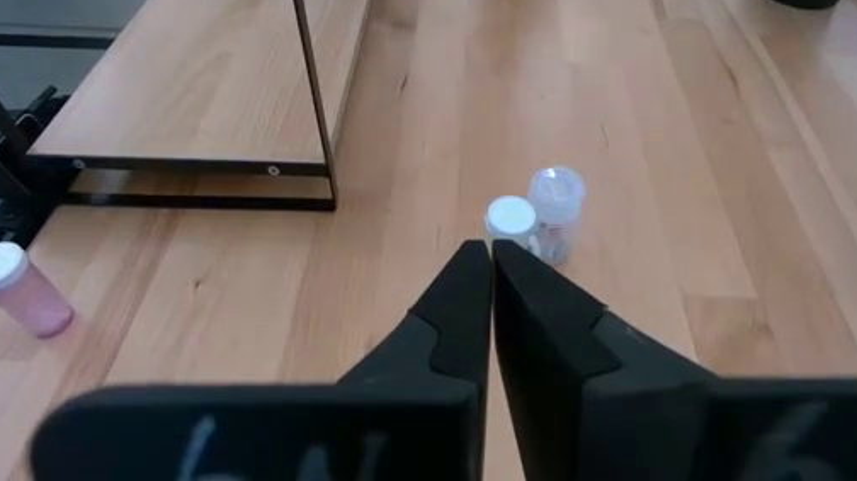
my fingertips and the pink bottle located at 5,279, less than 16 centimetres apart?
No
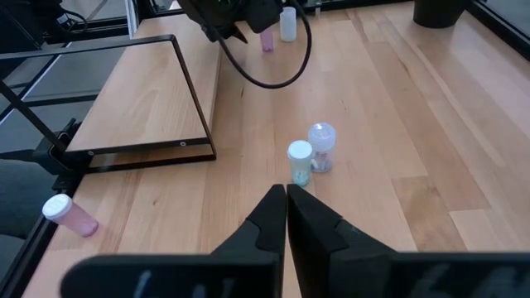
my fingertips and the pink bottle located at 63,211, less than 50 centimetres apart?
Yes
